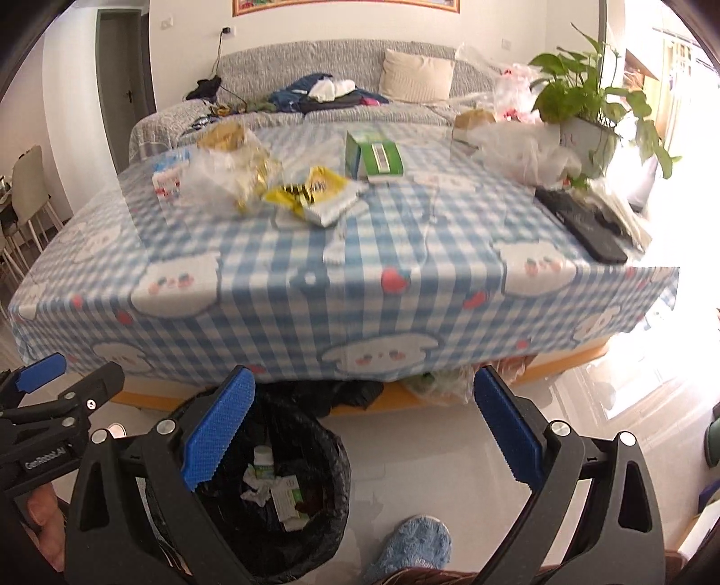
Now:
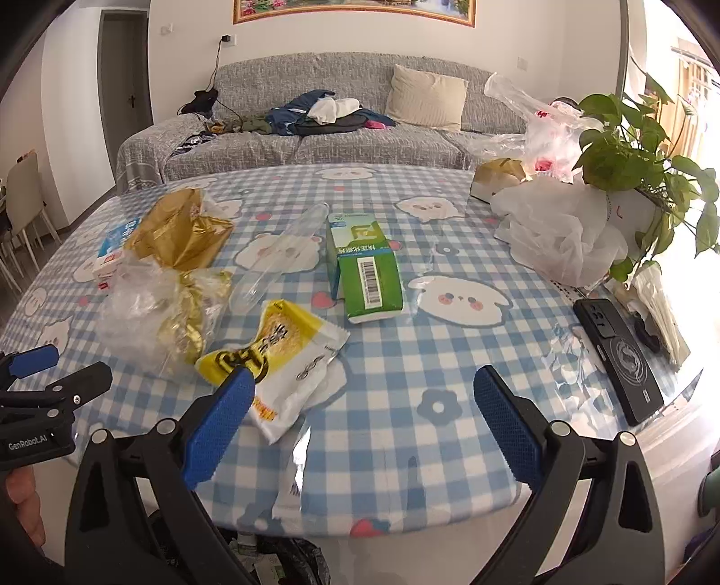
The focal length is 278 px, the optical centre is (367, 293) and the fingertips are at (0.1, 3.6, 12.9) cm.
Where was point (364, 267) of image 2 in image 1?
[376, 149]
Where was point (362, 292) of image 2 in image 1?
[376, 162]
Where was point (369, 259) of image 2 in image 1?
[380, 146]
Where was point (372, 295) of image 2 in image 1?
[382, 163]
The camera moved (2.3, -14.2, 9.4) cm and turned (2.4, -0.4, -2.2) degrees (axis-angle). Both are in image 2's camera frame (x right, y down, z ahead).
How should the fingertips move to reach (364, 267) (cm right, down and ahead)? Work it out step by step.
Same point in image 1: (376, 149)
Lens distortion: too large to triangulate
Estimated depth ≈ 22.4 cm
Right of the camera = (x - centre x) * depth / focal length = (364 - 367) * 22.4 / 278 = -0.2 cm
Down from the camera = (y - centre y) * depth / focal length = (267 - 293) * 22.4 / 278 = -2.1 cm
From the fingertips = (right, down, depth) - fingertips = (-0.2, -2.1, 22.4) - (0.1, 3.6, 12.9) = (-0.3, -5.7, 9.5) cm
Would closing now pinch that exact spot? no
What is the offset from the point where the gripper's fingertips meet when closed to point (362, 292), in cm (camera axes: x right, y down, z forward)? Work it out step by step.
Same point in image 1: (376, 162)
Lens distortion: too large to triangulate
Estimated depth ≈ 21.9 cm
Right of the camera = (x - centre x) * depth / focal length = (362 - 367) * 21.9 / 278 = -0.4 cm
Down from the camera = (y - centre y) * depth / focal length = (292 - 293) * 21.9 / 278 = -0.1 cm
From the fingertips = (right, down, depth) - fingertips = (-0.4, -0.1, 21.9) - (0.1, 3.6, 12.9) = (-0.5, -3.7, 9.0) cm
Would closing now pinch that exact spot? no
